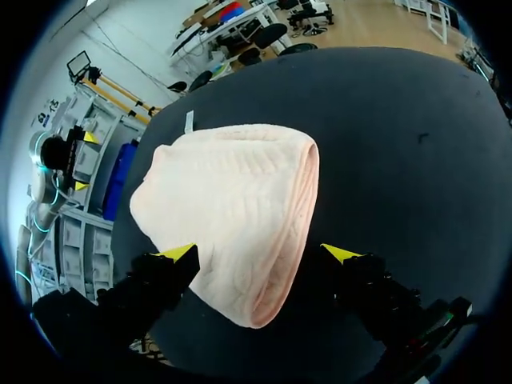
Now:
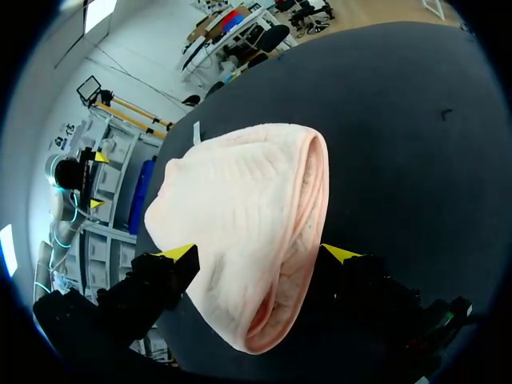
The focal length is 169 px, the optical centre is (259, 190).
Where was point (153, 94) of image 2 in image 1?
[140, 76]
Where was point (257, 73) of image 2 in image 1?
[256, 72]
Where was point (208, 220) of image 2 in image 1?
[206, 205]
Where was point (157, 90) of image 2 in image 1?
[144, 73]
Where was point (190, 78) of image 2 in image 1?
[178, 64]
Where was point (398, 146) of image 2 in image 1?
[377, 157]
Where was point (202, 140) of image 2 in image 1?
[194, 129]
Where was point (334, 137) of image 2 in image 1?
[325, 143]
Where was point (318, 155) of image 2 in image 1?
[312, 158]
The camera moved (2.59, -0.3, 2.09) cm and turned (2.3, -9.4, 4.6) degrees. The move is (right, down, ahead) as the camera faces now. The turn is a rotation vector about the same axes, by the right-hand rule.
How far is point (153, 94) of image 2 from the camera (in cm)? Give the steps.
In image 1: (140, 76)
Lens distortion: too large to triangulate
Depth ≈ 172.5 cm
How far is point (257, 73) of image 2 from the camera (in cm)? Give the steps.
In image 1: (256, 72)
Lens distortion: too large to triangulate
Depth ≈ 27.0 cm
